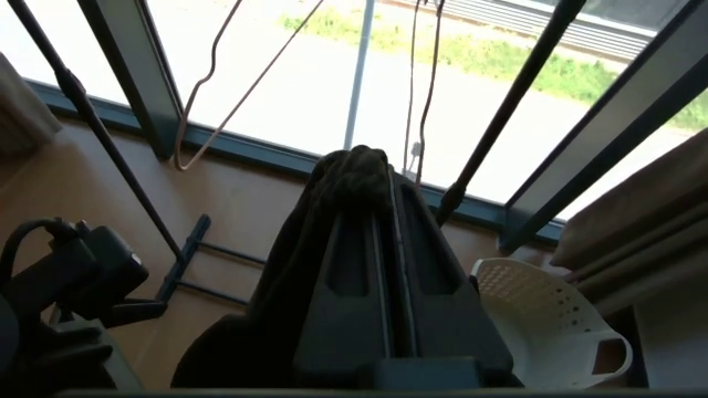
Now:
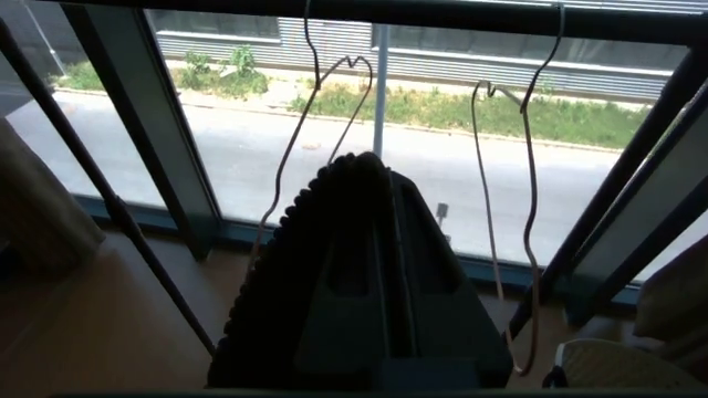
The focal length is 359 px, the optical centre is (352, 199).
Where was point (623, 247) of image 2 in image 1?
[553, 186]
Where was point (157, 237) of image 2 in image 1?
[119, 134]
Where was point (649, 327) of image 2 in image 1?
[563, 258]
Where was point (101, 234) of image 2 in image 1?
[57, 124]
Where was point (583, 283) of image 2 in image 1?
[516, 217]
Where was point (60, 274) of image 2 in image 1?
[15, 160]
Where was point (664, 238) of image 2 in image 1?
[586, 180]
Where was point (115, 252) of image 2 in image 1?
[73, 143]
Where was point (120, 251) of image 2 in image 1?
[78, 142]
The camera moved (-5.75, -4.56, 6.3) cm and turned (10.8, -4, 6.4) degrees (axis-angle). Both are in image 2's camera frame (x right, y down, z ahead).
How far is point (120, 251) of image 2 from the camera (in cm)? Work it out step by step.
Match in image 1: (78, 142)
Lens distortion: small
Corrected for the turn = (78, 142) rotated by (-10.8, 4, -6.4) degrees = (116, 239)
Disparity in y = 239 − 251 = -12 px
Pixels from centre = 239 − 199 = 40 px
Depth = (focal length × move down − pixels from centre × move ahead) ÷ disparity = (359 × (-4.56) − 40 × 6.3) ÷ (-12) = (-1637.04 − 252) ÷ (-12) = -1889.04 ÷ (-12) = 157.4 cm
